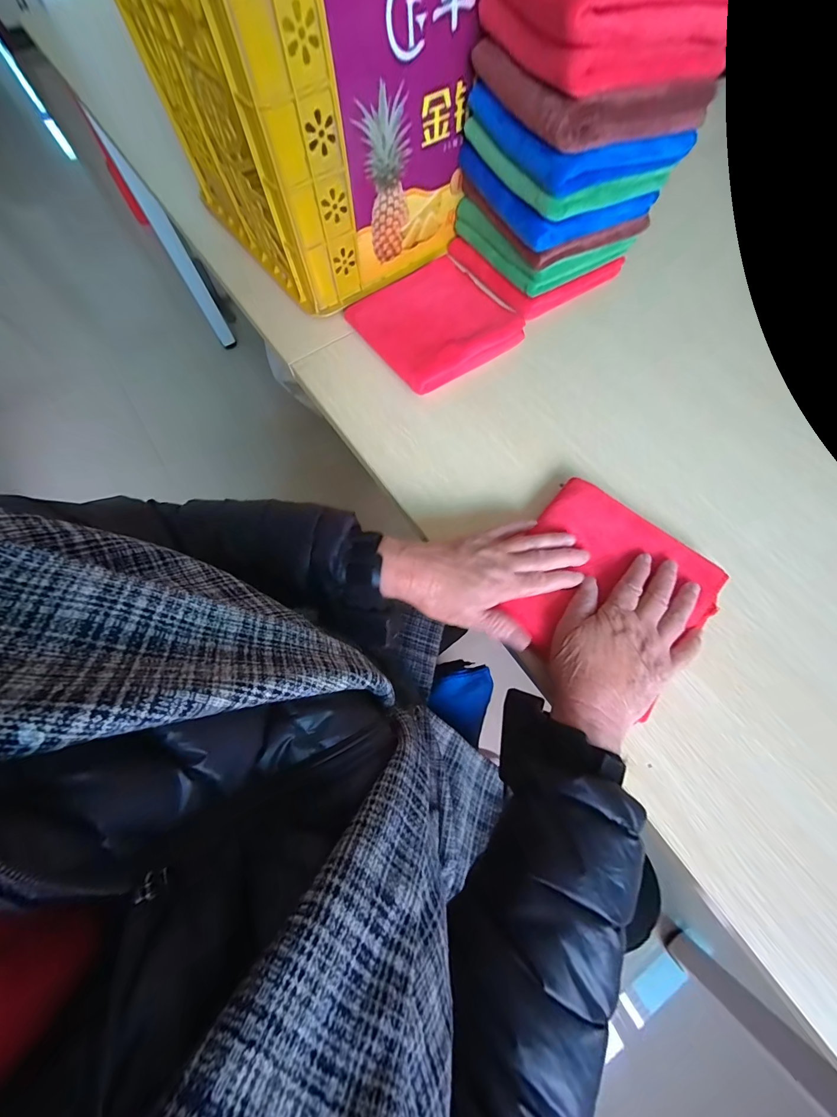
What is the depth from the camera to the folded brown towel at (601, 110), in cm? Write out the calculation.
Edge pixels: (472, 69), (706, 115)
True size parallel to the image plane: about 23.3 cm
Size in pixels = sqrt((706 - 472)^2 + (115 - 69)^2) = 238 px
Focal length: about 380 px
Depth = focal length * true size / size in pixels = 380 * 23.3 / 238 = 37.2 cm
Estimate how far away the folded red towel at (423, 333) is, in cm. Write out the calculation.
Edge pixels: (344, 315), (523, 339)
True size parallel to the image plane: about 23.2 cm
Size in pixels = sqrt((523 - 344)^2 + (339 - 315)^2) = 181 px
Depth = focal length * true size / size in pixels = 380 * 23.2 / 181 = 48.7 cm
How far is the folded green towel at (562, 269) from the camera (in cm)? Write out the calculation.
Edge pixels: (455, 213), (625, 254)
True size parallel to the image plane: about 23.5 cm
Size in pixels = sqrt((625 - 455)^2 + (254 - 213)^2) = 175 px
Depth = focal length * true size / size in pixels = 380 * 23.5 / 175 = 51.0 cm
